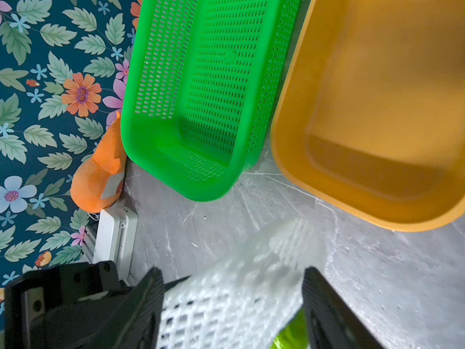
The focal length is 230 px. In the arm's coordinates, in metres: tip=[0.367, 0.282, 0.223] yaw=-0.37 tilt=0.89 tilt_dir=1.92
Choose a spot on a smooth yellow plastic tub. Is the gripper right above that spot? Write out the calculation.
Smooth yellow plastic tub: pixel (419, 55)
Going straight down, the gripper lands at: (347, 224)
Error right in the image ≈ 0.077 m
Error up in the image ≈ 0.155 m
Image right, in the arm's axes = (cos(yaw), sin(yaw)) = (cos(-0.37), sin(-0.37)) = (0.932, -0.362)
Image up, in the arm's axes = (-sin(yaw), cos(yaw)) = (0.362, 0.932)
Move = error right · image right + error up · image up = 0.077 · (0.932, -0.362) + 0.155 · (0.362, 0.932) = (0.128, 0.117) m
Goal = tip + move = (0.367, 0.282) + (0.128, 0.117) = (0.495, 0.399) m
Distance to move = √(0.128² + 0.117²) = 0.173 m
Lined up (within 0.02 m)? 0.173 ≥ 0.02, so no
